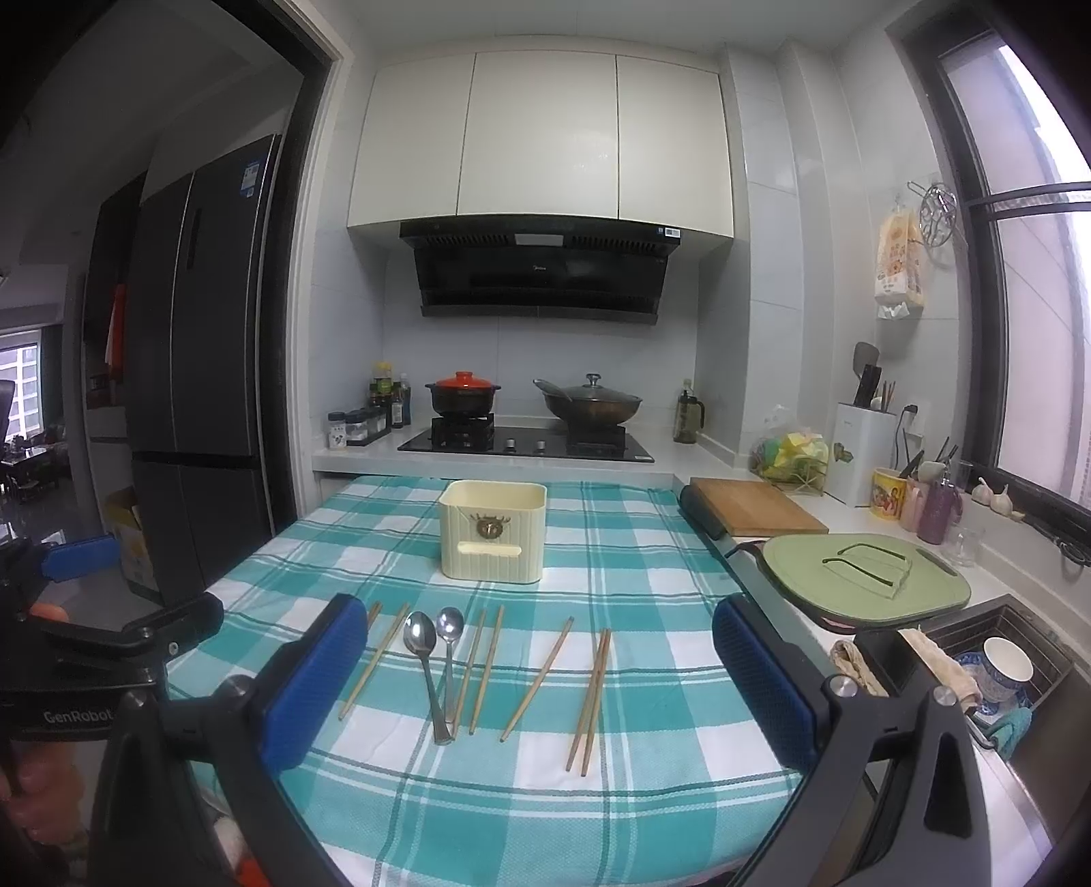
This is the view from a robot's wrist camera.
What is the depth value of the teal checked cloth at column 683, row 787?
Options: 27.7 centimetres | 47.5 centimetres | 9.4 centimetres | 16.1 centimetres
27.7 centimetres
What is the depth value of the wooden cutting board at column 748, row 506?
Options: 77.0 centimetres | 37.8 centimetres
77.0 centimetres
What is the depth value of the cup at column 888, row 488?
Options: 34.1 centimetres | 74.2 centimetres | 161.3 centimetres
74.2 centimetres
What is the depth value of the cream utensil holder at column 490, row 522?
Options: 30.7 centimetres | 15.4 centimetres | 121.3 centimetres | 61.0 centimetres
61.0 centimetres
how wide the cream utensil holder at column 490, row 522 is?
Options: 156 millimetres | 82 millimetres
156 millimetres
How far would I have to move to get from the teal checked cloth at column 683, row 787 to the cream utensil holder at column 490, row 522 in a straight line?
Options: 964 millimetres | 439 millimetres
439 millimetres
